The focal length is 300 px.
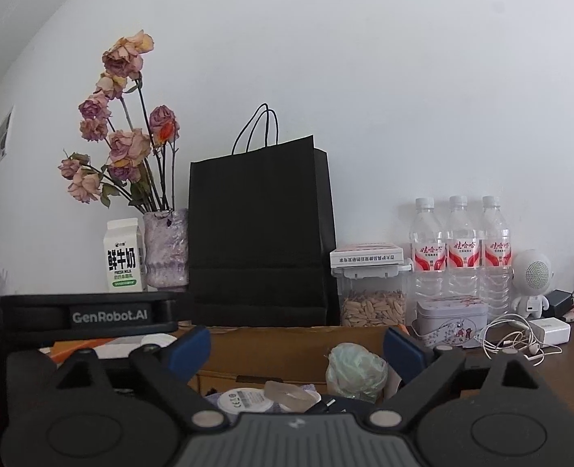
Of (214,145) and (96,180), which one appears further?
(214,145)

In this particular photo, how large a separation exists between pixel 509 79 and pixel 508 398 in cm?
67.3

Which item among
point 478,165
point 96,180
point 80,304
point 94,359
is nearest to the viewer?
point 94,359

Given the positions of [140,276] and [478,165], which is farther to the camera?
[140,276]

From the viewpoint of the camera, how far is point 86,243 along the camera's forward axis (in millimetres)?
812

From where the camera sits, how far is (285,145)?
1.562 ft

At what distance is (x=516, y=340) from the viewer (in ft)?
1.041

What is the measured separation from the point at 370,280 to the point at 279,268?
0.142 metres

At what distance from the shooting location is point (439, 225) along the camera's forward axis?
46.9 cm

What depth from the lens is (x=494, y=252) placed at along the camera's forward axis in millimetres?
415

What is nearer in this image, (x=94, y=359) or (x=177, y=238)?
(x=94, y=359)

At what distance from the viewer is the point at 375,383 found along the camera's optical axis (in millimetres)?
240

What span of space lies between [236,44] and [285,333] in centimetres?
67.9

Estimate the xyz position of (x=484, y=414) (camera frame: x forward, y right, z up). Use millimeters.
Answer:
(46, 43, -38)

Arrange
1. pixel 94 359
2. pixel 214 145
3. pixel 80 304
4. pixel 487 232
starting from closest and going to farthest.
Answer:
pixel 94 359 → pixel 80 304 → pixel 487 232 → pixel 214 145

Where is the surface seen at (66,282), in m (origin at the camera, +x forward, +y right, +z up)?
(0.865, -0.797, -0.154)

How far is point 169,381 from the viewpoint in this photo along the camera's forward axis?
0.221ft

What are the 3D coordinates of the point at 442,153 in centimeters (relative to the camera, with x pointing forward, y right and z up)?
(49.4, 28.5, 15.2)

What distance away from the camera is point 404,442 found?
44mm

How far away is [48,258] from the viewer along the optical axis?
914 millimetres

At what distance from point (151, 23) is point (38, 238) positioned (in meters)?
0.942

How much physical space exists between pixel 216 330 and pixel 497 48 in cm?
75.9

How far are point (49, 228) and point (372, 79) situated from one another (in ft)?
3.900
